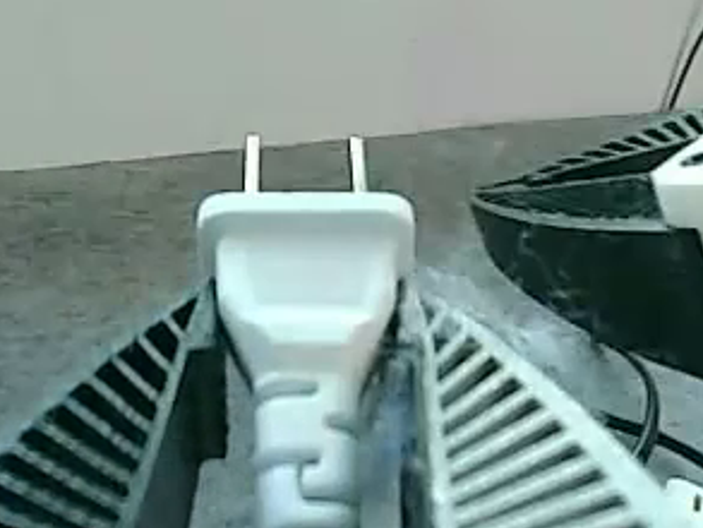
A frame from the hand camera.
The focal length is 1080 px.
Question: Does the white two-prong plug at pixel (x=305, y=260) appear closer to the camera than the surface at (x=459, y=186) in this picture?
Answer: yes

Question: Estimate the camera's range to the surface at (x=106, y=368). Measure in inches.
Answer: 4.5 inches

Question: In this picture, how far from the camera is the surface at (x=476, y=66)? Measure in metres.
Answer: 0.564 metres

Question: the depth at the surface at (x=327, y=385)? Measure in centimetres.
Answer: 12.0 centimetres

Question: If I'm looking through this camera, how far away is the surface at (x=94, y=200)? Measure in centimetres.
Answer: 46.1 centimetres

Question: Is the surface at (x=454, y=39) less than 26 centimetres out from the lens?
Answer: no

